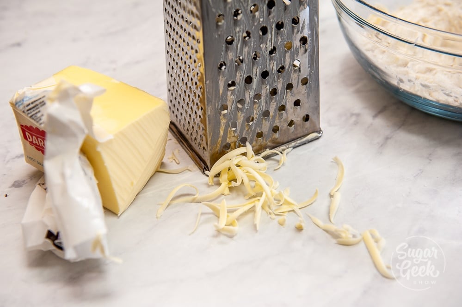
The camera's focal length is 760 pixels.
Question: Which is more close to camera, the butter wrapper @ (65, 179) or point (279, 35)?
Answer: That's the butter wrapper @ (65, 179).

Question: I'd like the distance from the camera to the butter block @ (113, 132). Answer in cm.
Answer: Maybe 56.8 centimeters.

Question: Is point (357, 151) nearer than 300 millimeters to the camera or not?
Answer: Nope.

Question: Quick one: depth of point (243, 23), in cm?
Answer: The camera is 58.5 centimeters from point (243, 23).

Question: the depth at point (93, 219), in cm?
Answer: Depth: 52.2 centimeters.

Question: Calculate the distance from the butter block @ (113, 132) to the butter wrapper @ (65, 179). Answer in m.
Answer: Estimated: 0.063 meters.

